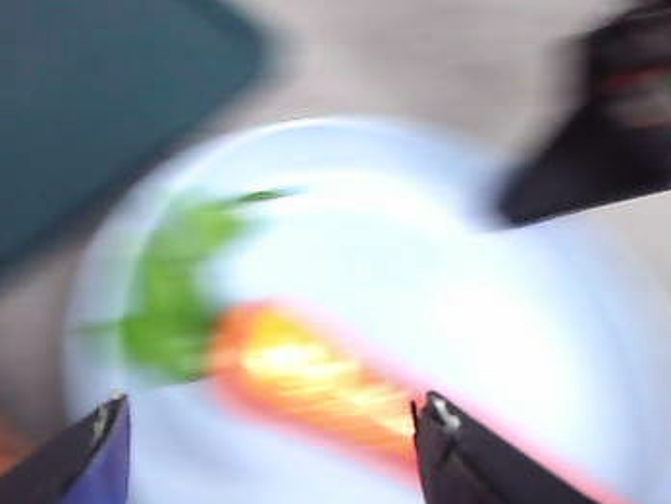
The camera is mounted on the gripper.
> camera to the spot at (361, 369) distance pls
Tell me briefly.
Roughly 14.7 inches.
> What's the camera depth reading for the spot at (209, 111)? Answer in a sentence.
I'd say 16.9 inches.
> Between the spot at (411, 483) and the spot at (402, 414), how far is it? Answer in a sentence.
My estimate is 1.1 inches.
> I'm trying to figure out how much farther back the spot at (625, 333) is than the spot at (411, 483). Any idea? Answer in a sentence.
The spot at (625, 333) is farther by 2.4 inches.
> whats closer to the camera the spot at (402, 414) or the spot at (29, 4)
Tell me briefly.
Closer: the spot at (402, 414)
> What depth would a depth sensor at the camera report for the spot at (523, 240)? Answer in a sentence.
I'd estimate 16.9 inches.
